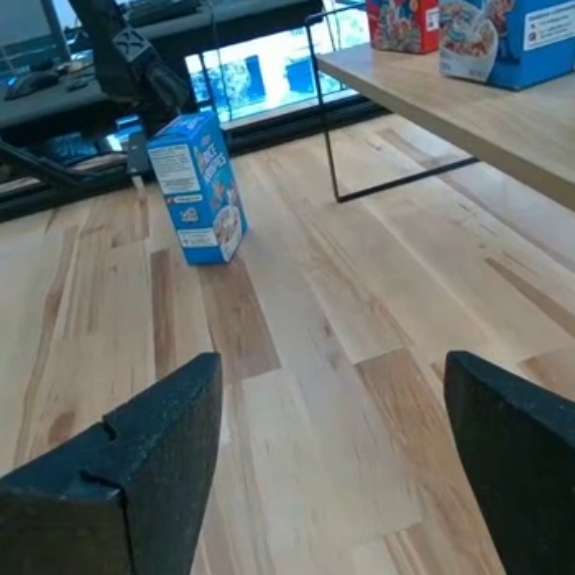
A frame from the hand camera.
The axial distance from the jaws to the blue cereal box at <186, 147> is 14.0 inches.
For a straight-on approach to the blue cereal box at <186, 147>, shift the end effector 3.8 inches left and 0.2 inches up.
